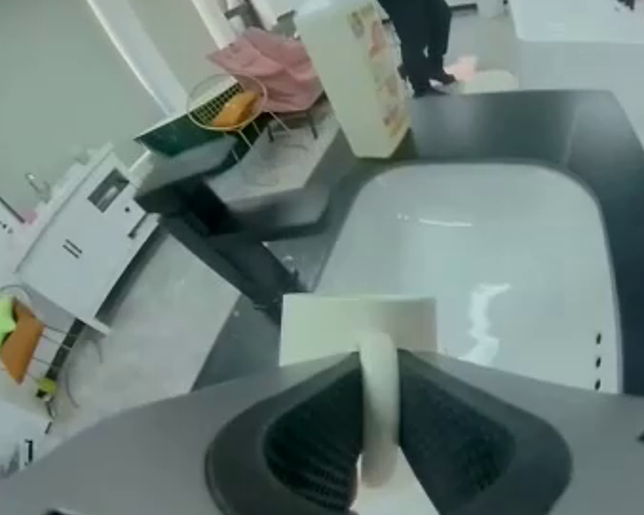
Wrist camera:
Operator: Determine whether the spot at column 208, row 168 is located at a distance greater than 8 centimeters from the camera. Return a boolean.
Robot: True
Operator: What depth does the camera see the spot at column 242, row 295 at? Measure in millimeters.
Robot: Looks like 366 millimeters.
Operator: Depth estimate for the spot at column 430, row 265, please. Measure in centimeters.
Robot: Close to 31.9 centimeters.
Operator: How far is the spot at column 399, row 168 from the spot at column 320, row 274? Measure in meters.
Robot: It's about 0.195 meters.
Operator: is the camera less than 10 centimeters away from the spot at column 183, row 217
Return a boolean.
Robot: False
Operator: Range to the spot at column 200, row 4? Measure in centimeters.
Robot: 226.3 centimeters from the camera.
